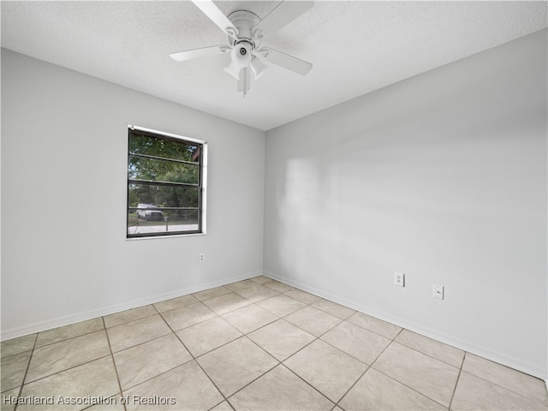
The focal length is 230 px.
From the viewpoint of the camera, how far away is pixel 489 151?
5.93ft

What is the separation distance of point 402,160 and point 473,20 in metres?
1.08

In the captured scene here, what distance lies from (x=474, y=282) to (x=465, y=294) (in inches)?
5.0

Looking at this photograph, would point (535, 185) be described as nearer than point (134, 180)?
Yes

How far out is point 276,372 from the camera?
5.29 feet

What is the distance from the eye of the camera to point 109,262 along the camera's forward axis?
7.90 ft

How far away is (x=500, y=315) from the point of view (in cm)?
176

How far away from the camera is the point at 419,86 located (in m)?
2.18

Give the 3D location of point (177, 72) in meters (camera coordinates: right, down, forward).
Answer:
(-0.92, -1.28, 2.20)

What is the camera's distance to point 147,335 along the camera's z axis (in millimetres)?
2033

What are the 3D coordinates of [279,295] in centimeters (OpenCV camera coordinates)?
(7, 117, 298)

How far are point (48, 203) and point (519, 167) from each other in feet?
12.7

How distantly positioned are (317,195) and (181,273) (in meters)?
2.02

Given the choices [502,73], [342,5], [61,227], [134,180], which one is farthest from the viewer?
[134,180]

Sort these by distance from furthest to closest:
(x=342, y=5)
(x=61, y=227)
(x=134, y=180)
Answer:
(x=134, y=180)
(x=61, y=227)
(x=342, y=5)

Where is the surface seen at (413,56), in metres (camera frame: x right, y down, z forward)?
(1.18, -1.26, 1.94)

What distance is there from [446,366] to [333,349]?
807 mm

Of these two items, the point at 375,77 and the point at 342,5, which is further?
the point at 375,77

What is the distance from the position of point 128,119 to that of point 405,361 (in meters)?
3.44

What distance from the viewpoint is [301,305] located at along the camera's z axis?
2.71 metres

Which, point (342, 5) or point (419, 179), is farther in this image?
point (419, 179)

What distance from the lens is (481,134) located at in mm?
1845

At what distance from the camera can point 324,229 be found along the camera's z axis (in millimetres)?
2955
